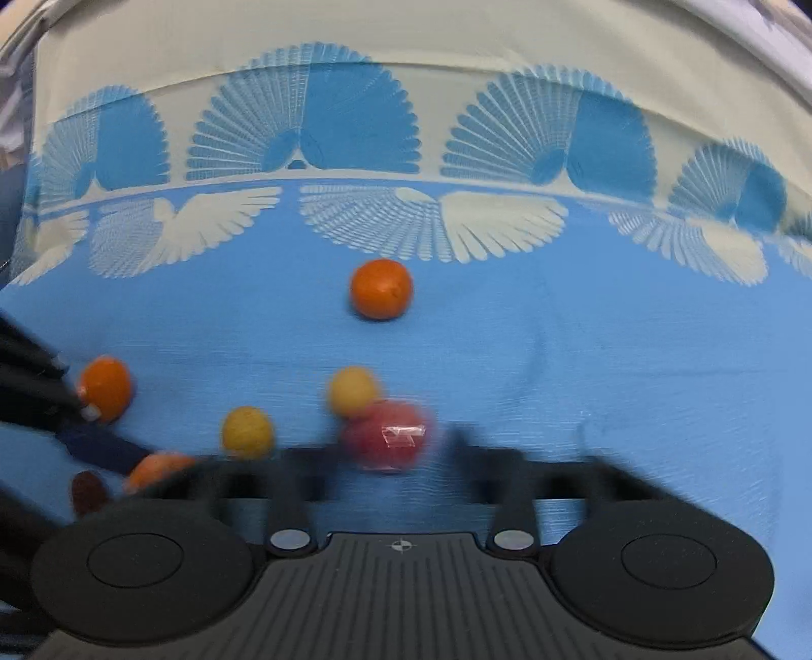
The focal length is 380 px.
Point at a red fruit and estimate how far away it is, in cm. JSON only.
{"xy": [387, 438], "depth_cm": 14.4}
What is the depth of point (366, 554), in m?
0.054
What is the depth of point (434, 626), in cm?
3.9
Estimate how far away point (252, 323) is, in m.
0.232
